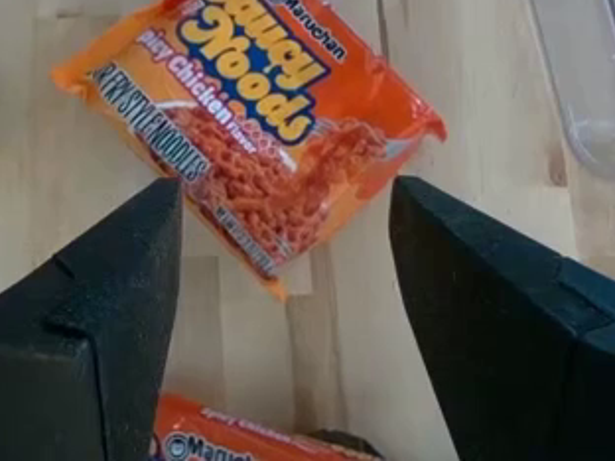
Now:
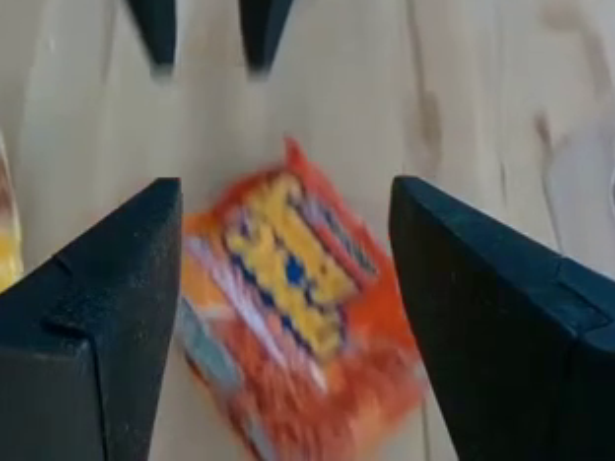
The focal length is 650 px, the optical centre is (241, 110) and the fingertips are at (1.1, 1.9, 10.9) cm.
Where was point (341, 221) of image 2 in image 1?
[305, 3]
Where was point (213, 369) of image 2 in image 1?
[178, 159]
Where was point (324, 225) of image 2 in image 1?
[285, 8]
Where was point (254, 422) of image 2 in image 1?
[223, 206]
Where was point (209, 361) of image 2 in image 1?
[173, 152]
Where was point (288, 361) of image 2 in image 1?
[255, 146]
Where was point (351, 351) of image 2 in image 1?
[320, 133]
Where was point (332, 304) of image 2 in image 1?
[298, 88]
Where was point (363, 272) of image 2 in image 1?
[330, 53]
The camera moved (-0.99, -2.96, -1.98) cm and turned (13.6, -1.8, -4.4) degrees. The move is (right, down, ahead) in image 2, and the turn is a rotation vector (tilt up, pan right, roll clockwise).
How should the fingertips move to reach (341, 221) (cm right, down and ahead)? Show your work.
Same point in image 1: (305, 3)
Lens distortion: small
With the camera's turn undone = (305, 3) rotated by (-13.6, 1.8, 4.4) degrees = (327, 164)
Parallax in y = 164 - 221 = -57 px
Pixels from centre = 164 - 110 = 54 px
Depth = (focal length × move down - pixels from centre × move ahead) / parallax = (650 × (-2.96) - 54 × (-1.98)) / (-57) = (-1924 - (-106.92)) / (-57) = -1817.08 / (-57) = 31.9 cm
Right of the camera = (x - centre x) × depth / focal length = (341 - 241) × 31.9 / 650 = 4.9 cm
Down from the camera = (y - centre y) × depth / focal length = (221 - 110) × 31.9 / 650 = 5.4 cm
From the fingertips = (right, down, depth) - fingertips = (4.9, 5.4, 31.9) - (1.1, 1.9, 10.9) = (3.8, 3.5, 21.0) cm
Would closing now pinch that exact spot? no
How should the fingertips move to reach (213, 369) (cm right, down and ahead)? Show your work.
Same point in image 1: (178, 159)
Lens distortion: small
With the camera's turn undone = (178, 159) rotated by (-13.6, 1.8, 4.4) degrees = (186, 315)
Parallax in y = 315 - 369 = -54 px
Pixels from centre = 315 - 110 = 205 px
Depth = (focal length × move down - pixels from centre × move ahead) / parallax = (650 × (-2.96) - 205 × (-1.98)) / (-54) = (-1924 - (-405.9)) / (-54) = -1518.1 / (-54) = 28.1 cm
Right of the camera = (x - centre x) × depth / focal length = (213 - 241) × 28.1 / 650 = -1.2 cm
Down from the camera = (y - centre y) × depth / focal length = (369 - 110) × 28.1 / 650 = 11.2 cm
From the fingertips = (right, down, depth) - fingertips = (-1.2, 11.2, 28.1) - (1.1, 1.9, 10.9) = (-2.3, 9.3, 17.2) cm
Would closing now pinch that exact spot? no
